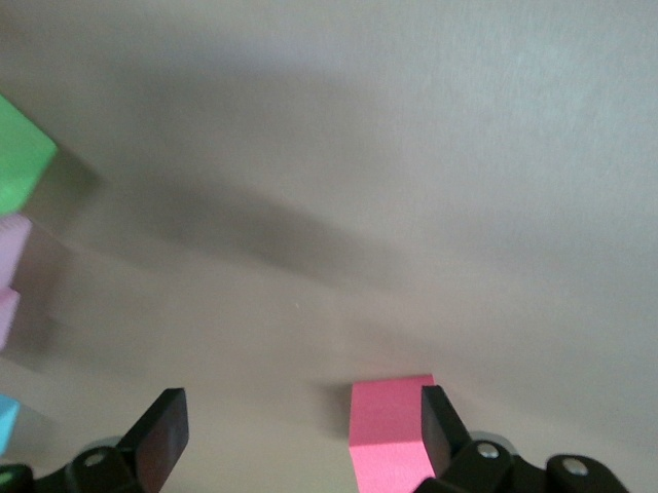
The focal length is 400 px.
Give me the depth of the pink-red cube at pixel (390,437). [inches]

9.7 inches.

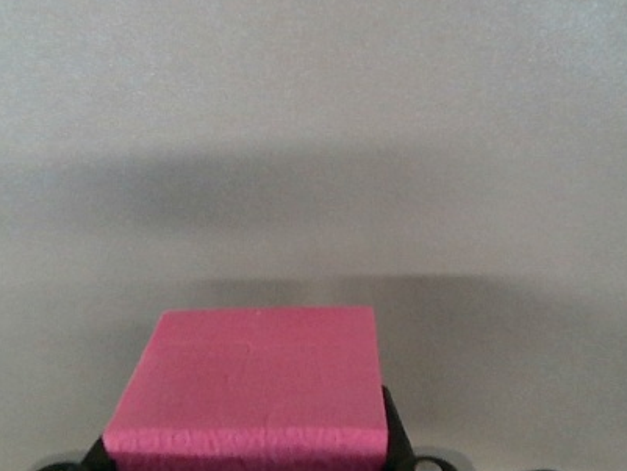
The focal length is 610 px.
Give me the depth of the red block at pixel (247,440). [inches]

4.7 inches.

